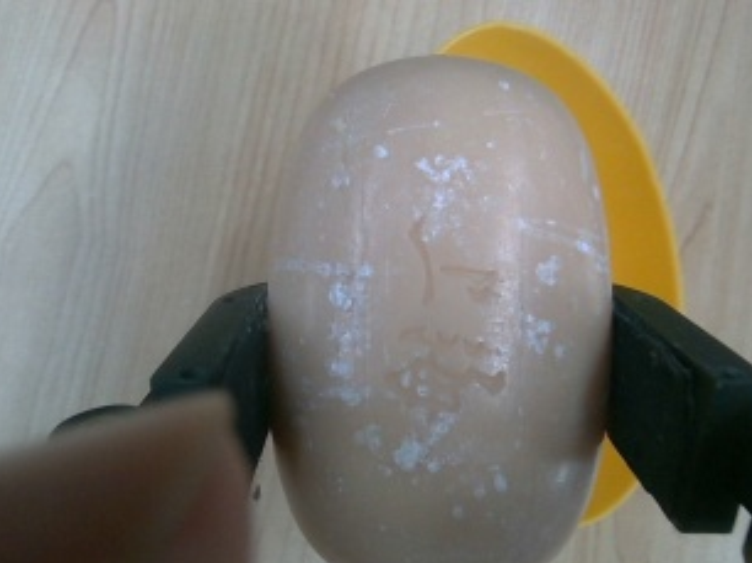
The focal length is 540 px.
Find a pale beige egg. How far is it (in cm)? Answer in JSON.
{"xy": [438, 281], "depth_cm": 7.2}
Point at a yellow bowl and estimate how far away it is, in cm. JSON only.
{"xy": [505, 43], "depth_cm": 13.7}
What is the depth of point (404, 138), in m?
0.077
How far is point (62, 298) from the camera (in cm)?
17.1
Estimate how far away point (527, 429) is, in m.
0.074
